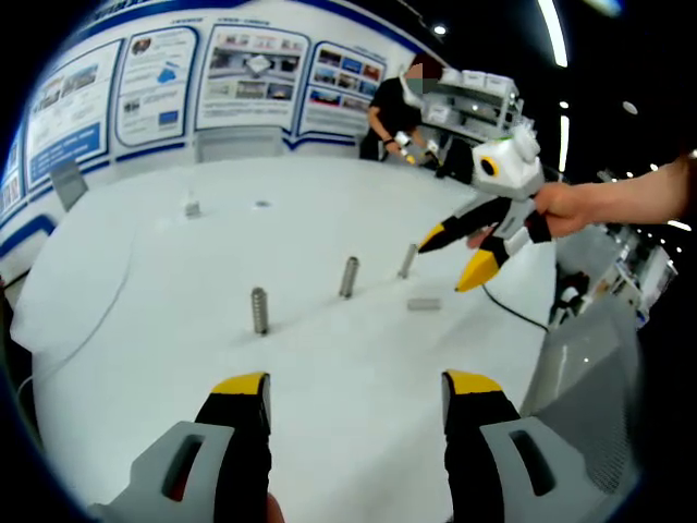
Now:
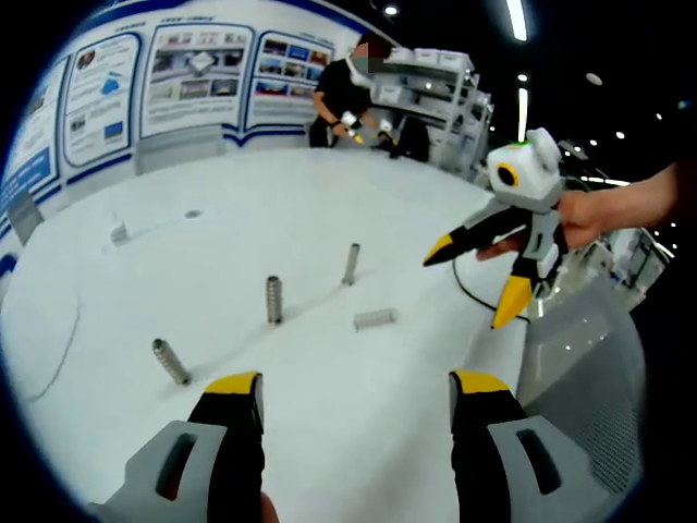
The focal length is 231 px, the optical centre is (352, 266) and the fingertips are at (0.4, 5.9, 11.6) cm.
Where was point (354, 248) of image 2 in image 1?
[412, 248]
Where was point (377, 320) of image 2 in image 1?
[426, 307]
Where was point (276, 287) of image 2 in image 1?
[354, 265]
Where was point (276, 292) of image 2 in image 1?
[353, 270]
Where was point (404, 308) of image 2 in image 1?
[447, 302]
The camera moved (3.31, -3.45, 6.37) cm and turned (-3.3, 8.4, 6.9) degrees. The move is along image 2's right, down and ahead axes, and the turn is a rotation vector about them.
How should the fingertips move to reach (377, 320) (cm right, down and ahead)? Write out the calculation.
Same point in image 1: (426, 307)
Lens distortion: small
With the camera's turn undone = (426, 307) rotated by (3.3, -8.4, -6.9) degrees = (393, 285)
Parallax in y = 285 - 320 = -35 px
Pixels from centre = 285 - 266 = 19 px
Depth = (focal length × move down - pixels from centre × move ahead) / parallax = (231 × (-3.45) - 19 × 6.37) / (-35) = (-796.95 - 121.03) / (-35) = -917.98 / (-35) = 26.2 cm
Right of the camera ≈ 2.9 cm
Down from the camera ≈ 6.3 cm
Offset = (right, down, depth) - fingertips = (2.9, 6.3, 26.2) - (0.4, 5.9, 11.6) = (2.5, 0.4, 14.6) cm
Would closing now pinch that exact spot? no
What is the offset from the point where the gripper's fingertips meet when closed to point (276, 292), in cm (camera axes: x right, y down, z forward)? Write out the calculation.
Same point in image 1: (353, 270)
Lens distortion: too large to triangulate
Estimated depth ≈ 20.9 cm
Right of the camera ≈ -7.2 cm
Down from the camera ≈ 2.4 cm
Offset = (right, down, depth) - fingertips = (-7.2, 2.4, 20.9) - (0.4, 5.9, 11.6) = (-7.6, -3.5, 9.3) cm
Would closing now pinch that exact spot? no
